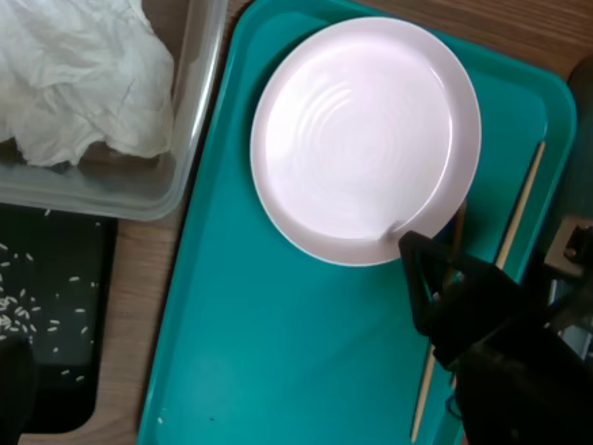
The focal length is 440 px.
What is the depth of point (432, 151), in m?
0.36
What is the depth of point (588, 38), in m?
0.37
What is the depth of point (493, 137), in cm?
37.0
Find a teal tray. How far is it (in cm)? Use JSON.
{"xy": [293, 350], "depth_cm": 38.0}
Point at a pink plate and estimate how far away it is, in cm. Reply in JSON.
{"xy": [365, 141], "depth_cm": 34.6}
